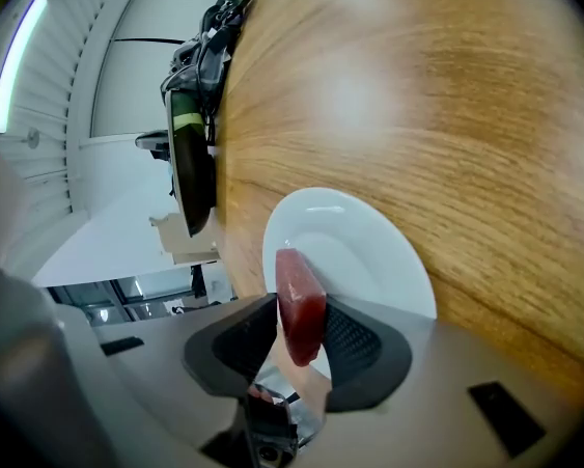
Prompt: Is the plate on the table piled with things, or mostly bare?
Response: The plate is mostly bare.

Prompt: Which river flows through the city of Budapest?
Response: The Danube flows through Budapest.

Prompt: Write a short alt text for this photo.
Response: Gripper holding a reddish object by a white plate

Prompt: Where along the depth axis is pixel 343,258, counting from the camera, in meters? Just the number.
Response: 0.090

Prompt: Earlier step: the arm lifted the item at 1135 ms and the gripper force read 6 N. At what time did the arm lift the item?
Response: 1135 ms

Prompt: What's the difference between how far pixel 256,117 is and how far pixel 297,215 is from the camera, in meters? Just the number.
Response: 0.052

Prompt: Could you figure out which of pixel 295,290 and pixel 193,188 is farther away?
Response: pixel 193,188

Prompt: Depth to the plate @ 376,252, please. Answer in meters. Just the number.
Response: 0.071

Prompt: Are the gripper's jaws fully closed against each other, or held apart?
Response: Held apart, around an object

